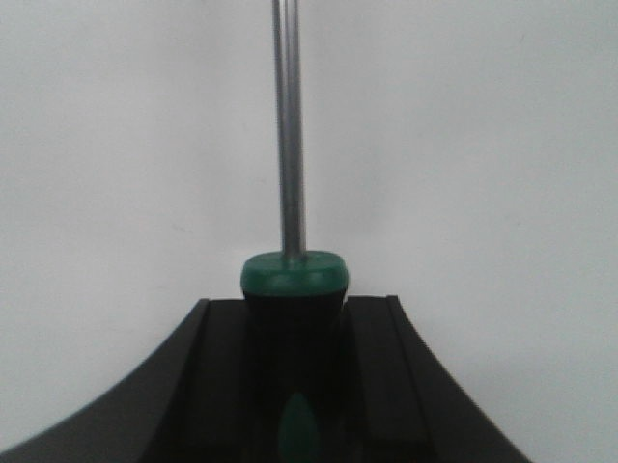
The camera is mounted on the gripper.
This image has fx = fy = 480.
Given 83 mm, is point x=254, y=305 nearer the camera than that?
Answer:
no
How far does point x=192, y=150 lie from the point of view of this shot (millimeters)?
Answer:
about 140 mm
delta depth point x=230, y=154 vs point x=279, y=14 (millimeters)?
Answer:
about 31 mm
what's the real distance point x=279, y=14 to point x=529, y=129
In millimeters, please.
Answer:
about 84 mm
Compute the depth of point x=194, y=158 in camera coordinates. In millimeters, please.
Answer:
about 141 mm
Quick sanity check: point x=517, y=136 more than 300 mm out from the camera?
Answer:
no
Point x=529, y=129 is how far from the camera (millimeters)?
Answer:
about 144 mm
